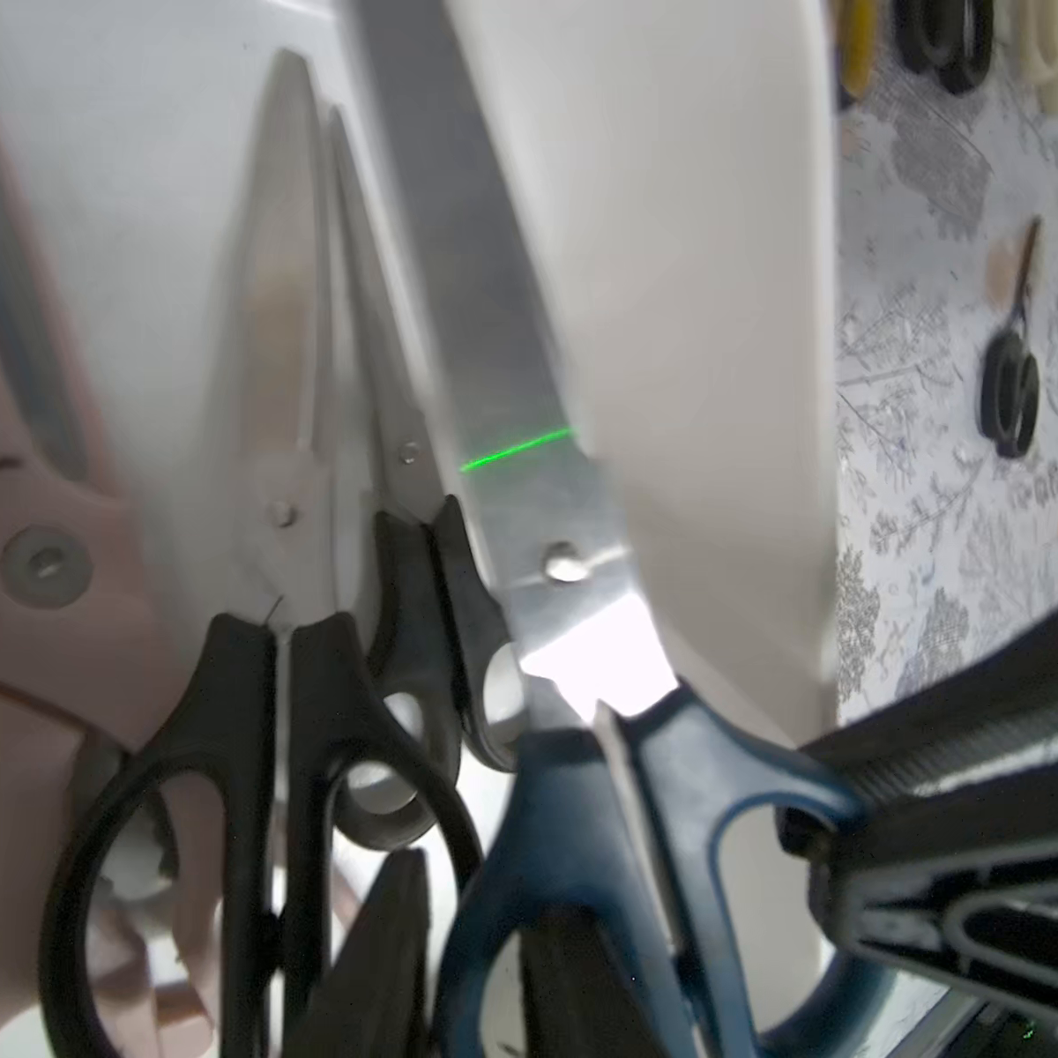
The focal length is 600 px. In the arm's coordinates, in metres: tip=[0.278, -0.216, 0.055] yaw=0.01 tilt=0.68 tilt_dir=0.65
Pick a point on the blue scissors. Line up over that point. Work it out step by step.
Blue scissors: pixel (569, 825)
Going straight down, the gripper lands at: (362, 766)
Gap right in the picture: about -0.003 m
Gap up in the picture: about 0.021 m, after correcting for the viewing angle (in raw pixels, the point is below the landing spot)
Picture right, in the arm's axes = (cos(yaw), sin(yaw)) = (cos(0.01), sin(0.01)) = (1.000, 0.010)
Picture up, in the arm's axes = (-sin(yaw), cos(yaw)) = (-0.010, 1.000)
Move = gap right * picture right + gap up * picture up = -0.003 * (1.000, 0.010) + 0.021 * (-0.010, 1.000) = (-0.003, 0.021) m
Goal = tip + move = (0.278, -0.216) + (-0.003, 0.021) = (0.275, -0.195) m
Length of the move = sqrt((-0.003)^2 + 0.021^2) = 0.021 m
Lined up before the move (within 0.02 m)? 0.021 >= 0.02, so no
